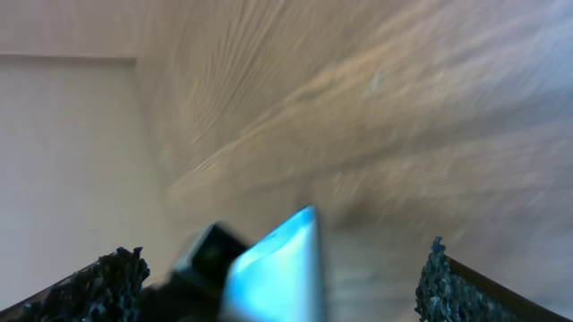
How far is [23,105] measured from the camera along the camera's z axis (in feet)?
2.344

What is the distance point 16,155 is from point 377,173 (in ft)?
2.803

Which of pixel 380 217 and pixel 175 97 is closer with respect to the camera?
pixel 380 217

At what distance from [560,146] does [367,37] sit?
4.78 inches

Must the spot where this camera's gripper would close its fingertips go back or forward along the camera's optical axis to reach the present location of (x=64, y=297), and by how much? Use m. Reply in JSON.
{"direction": "back", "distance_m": 0.031}

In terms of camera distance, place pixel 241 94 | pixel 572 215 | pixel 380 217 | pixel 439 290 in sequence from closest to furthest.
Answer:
pixel 439 290 < pixel 572 215 < pixel 380 217 < pixel 241 94

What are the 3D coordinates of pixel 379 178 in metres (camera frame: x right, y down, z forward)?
(0.068, 0.013, 0.208)

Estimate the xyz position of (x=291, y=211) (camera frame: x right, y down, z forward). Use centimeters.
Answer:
(0.8, 5.5, 31.0)

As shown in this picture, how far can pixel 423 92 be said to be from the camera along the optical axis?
0.170m

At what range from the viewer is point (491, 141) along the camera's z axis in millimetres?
146

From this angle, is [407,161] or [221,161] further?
[221,161]

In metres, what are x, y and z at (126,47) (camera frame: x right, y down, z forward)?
(-0.412, -0.294, 0.756)

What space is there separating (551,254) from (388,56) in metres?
0.134

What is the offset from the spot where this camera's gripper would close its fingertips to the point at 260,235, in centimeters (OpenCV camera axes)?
(-3.0, 6.5, 28.8)

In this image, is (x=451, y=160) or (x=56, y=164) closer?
(x=451, y=160)

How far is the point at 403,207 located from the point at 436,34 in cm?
10.8

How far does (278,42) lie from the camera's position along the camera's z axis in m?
0.273

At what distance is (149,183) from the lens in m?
0.825

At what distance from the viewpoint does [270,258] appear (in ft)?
0.538

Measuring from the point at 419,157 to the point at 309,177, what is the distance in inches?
4.45

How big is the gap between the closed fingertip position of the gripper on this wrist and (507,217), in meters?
0.125

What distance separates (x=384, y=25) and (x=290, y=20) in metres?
0.100

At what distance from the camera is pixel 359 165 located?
22.1 cm

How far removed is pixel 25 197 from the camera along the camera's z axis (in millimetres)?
680

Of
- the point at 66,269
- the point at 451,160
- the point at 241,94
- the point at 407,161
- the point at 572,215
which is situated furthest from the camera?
the point at 66,269

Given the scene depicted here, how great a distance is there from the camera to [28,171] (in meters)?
0.693

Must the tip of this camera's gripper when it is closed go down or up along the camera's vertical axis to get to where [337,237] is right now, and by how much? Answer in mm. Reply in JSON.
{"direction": "down", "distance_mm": 34}
